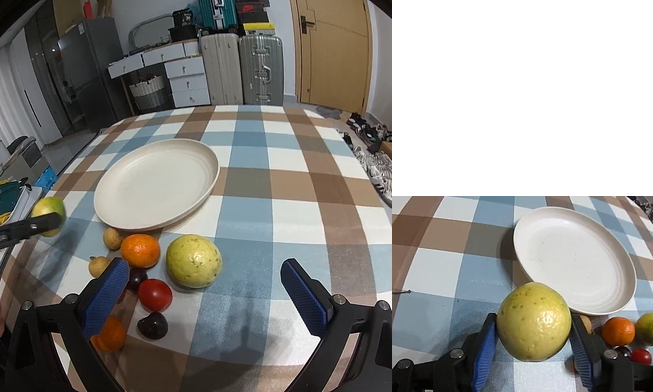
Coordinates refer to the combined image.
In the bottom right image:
How long would a straight line from the tabletop at (443, 262) to the tomato at (641, 356) be? A rough figure will do. Tell me briefly.
=> approx 269 millimetres
how wide would u say the big fruit at (534, 321) is
A rough figure will do. Tell me briefly.
=> Roughly 45 millimetres.
How far is the big fruit at (534, 321) from me, looking through this camera? A rough figure will do. Tell me briefly.
=> It's about 97 millimetres away.
Find the depth of the tabletop at (443, 262). A rough figure will do. Tell me briefly.
=> Roughly 210 millimetres.
Is the tomato at (641, 356) or the plate at (573, 259) the nearer one? Tell me briefly.
=> The tomato, I think.
